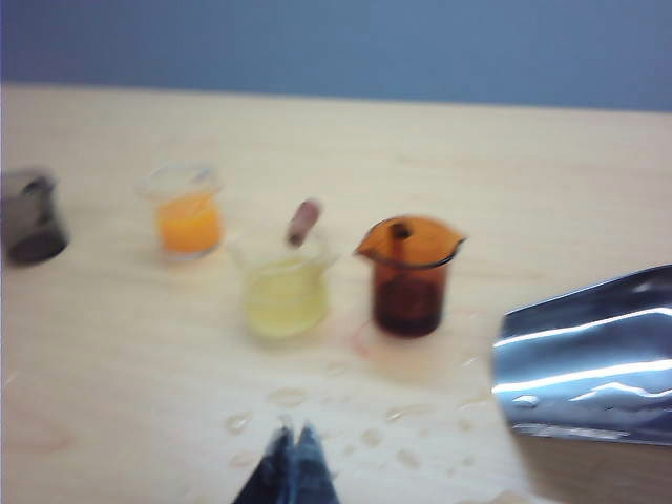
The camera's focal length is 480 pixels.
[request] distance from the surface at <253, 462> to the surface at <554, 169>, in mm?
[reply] Around 422 mm.
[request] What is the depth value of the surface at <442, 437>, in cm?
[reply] Roughly 25.9 cm from the viewpoint.
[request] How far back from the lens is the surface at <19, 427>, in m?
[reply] Around 0.272 m.
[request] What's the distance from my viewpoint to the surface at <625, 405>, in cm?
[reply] That's 25.1 cm.
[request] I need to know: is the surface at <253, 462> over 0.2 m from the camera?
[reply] yep
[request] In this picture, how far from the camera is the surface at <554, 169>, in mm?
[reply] The surface at <554, 169> sits about 508 mm away.
